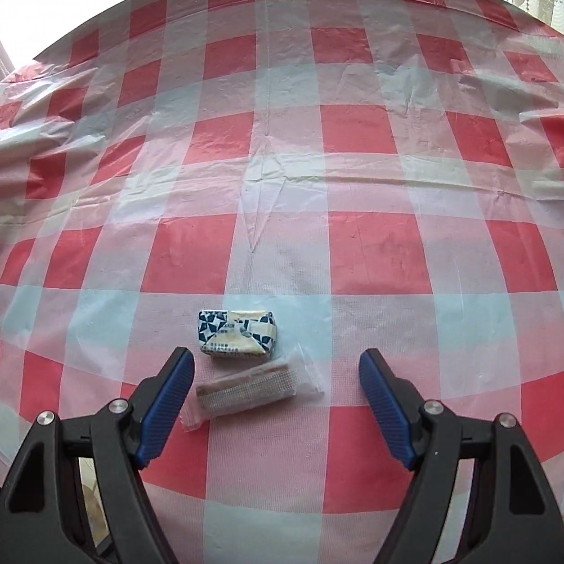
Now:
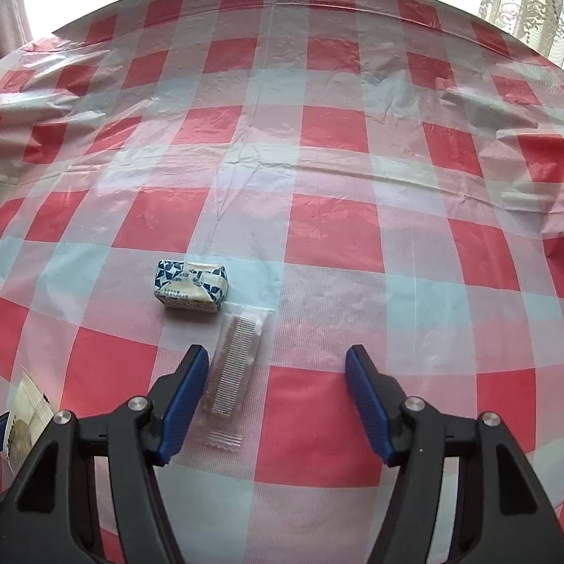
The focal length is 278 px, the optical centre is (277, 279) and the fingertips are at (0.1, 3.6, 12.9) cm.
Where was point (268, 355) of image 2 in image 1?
[326, 395]
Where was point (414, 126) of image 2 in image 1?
[438, 117]
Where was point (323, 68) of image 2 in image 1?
[333, 61]
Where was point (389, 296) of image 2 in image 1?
[438, 318]
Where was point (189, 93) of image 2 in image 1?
[192, 103]
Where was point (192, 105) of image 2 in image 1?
[198, 116]
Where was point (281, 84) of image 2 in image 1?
[291, 83]
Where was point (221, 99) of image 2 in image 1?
[229, 106]
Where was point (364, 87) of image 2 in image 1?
[380, 78]
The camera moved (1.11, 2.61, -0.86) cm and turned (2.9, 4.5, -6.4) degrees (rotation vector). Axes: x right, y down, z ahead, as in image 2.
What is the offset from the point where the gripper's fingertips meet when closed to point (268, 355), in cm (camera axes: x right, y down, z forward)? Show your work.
Same point in image 1: (326, 395)
Lens distortion: too large to triangulate
Estimated depth ≈ 12.4 cm
Right of the camera = (x - centre x) * depth / focal length = (268 - 277) * 12.4 / 278 = -0.4 cm
Down from the camera = (y - centre y) * depth / focal length = (355 - 279) * 12.4 / 278 = 3.4 cm
From the fingertips = (right, down, depth) - fingertips = (-0.4, 3.4, 12.4) - (0.1, 3.6, 12.9) = (-0.5, -0.2, -0.5) cm
Between the fingers? yes
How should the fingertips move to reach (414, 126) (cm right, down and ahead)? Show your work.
Same point in image 1: (438, 117)
Lens distortion: large, but it mostly cancels out here
Without the rotation = (438, 117) rotated by (-2.9, -4.5, 6.4) degrees = (421, 158)
Shift in y = 158 - 126 = 32 px
Pixels from centre = 158 - 279 = -121 px
Depth = (focal length * move down - pixels from centre * move ahead) / shift = (278 * 2.61 - (-121) * (-0.86)) / 32 = (725.58 - 104.06) / 32 = 621.52 / 32 = 19.4 cm
Right of the camera ≈ 12.0 cm
Down from the camera ≈ -13.4 cm
From the fingertips = (right, down, depth) - fingertips = (12.0, -13.4, 19.4) - (0.1, 3.6, 12.9) = (11.9, -17.0, 6.5) cm
Between the fingers? no
